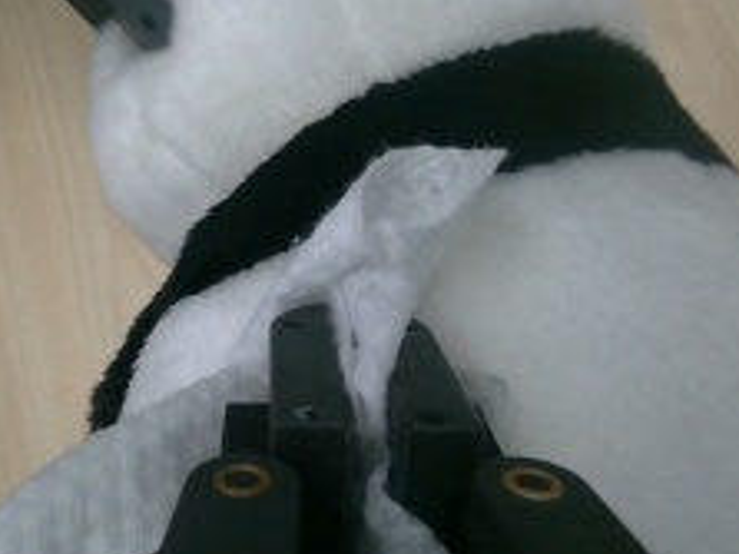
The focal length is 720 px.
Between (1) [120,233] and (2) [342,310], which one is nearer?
(2) [342,310]

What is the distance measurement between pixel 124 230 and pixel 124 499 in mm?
164

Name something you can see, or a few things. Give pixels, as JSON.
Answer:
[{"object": "white wipe", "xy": [399, 227]}]

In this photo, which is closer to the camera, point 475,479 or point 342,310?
point 475,479

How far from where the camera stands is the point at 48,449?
0.213m

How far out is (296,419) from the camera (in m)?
0.077

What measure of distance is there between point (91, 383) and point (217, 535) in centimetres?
17.6

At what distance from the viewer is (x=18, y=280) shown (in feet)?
0.765

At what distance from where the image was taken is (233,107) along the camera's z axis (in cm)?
15.2

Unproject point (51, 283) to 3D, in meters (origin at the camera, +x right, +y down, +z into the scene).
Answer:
(-0.108, 0.002, 0.232)

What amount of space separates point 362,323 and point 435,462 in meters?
0.026

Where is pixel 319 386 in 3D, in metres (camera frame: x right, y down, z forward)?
(-0.006, 0.013, 0.084)

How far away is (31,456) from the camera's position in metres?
0.213

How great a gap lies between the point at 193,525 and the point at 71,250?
196 millimetres

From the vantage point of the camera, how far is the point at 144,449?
0.093m

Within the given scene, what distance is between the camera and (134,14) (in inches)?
5.76

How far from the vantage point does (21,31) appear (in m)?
0.268

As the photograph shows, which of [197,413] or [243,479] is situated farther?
[197,413]
